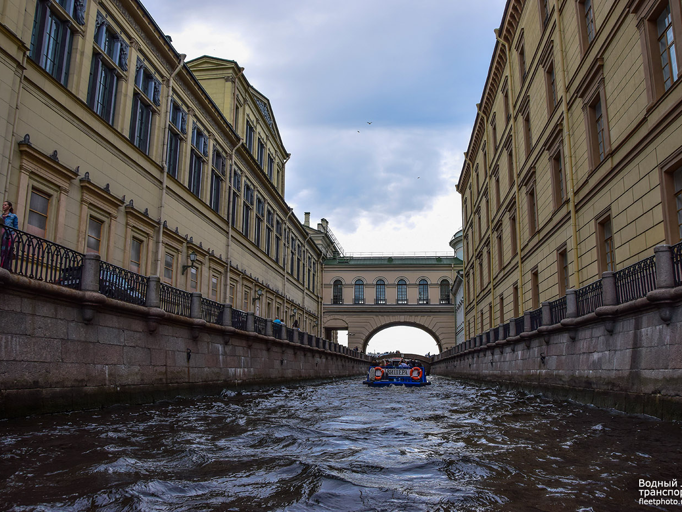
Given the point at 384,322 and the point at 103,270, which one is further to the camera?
the point at 384,322

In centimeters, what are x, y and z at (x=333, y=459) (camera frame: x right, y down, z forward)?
(-8, 212, 573)

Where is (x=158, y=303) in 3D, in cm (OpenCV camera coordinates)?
(-451, 118, 1348)

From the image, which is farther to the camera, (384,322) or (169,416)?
(384,322)

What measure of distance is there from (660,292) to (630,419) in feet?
6.87

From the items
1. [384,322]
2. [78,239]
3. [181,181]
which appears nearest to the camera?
[78,239]

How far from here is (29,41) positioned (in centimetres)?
1338

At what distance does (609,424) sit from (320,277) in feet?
153

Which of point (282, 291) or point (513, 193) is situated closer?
point (513, 193)

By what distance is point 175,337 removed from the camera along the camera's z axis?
1475cm

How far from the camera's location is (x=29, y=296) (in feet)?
29.6

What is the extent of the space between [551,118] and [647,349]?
11995 mm

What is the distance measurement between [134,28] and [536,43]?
1485 cm

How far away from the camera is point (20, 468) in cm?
492

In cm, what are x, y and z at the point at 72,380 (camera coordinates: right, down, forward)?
(-486, 224, 989)

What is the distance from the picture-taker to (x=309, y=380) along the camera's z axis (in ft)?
101

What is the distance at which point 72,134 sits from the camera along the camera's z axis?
15244mm

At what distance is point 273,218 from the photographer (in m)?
37.4

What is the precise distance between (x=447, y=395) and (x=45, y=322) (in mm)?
12432

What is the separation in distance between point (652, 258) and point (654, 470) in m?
5.65

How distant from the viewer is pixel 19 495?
403 centimetres

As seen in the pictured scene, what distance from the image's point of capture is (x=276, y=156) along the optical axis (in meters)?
39.9

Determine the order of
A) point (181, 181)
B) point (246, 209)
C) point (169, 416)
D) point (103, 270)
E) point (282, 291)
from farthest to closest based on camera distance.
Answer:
point (282, 291) → point (246, 209) → point (181, 181) → point (103, 270) → point (169, 416)
